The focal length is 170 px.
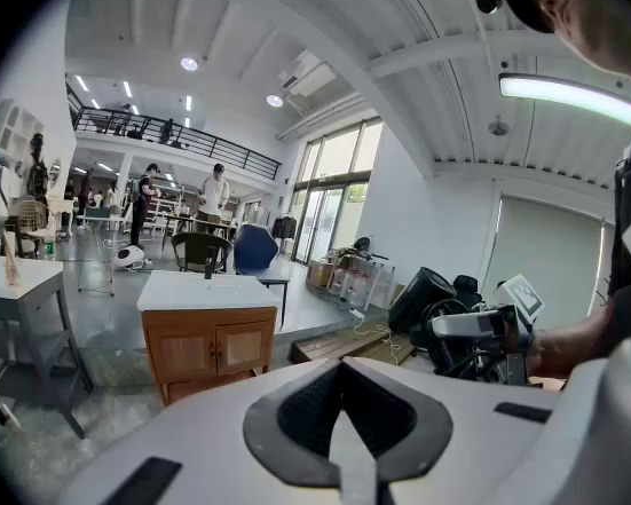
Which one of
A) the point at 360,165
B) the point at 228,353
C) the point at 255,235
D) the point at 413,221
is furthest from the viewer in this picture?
the point at 360,165

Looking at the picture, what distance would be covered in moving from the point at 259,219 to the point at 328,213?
3.46 meters

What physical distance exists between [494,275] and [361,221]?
8.309ft

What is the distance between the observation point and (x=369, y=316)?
7.149 feet

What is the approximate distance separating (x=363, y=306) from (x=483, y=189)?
8.355 ft

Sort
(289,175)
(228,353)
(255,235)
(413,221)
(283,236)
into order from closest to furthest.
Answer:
(228,353)
(255,235)
(413,221)
(283,236)
(289,175)

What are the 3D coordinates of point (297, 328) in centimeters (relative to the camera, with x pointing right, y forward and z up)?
(-17.8, 149.5, -68.8)

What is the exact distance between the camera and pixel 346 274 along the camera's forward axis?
283.8cm

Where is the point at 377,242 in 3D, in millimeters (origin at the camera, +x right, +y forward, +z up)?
(1157, 3117, 206)

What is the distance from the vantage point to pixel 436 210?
2324mm

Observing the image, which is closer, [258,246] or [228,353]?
[228,353]

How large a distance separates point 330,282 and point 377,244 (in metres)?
1.14

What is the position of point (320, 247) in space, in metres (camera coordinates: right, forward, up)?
(0.124, 4.785, 0.129)

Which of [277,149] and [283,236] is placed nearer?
[283,236]

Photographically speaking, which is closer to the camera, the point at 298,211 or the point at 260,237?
the point at 260,237

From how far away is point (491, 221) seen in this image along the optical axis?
1.66m

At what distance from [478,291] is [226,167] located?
7.39 m

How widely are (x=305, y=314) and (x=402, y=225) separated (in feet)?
7.22

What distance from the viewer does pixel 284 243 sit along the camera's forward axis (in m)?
5.67

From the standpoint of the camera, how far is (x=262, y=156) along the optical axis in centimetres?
617.9

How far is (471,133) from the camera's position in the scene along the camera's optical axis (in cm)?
137.9

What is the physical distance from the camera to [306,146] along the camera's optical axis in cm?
602.9

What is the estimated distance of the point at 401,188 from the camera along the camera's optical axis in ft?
9.35
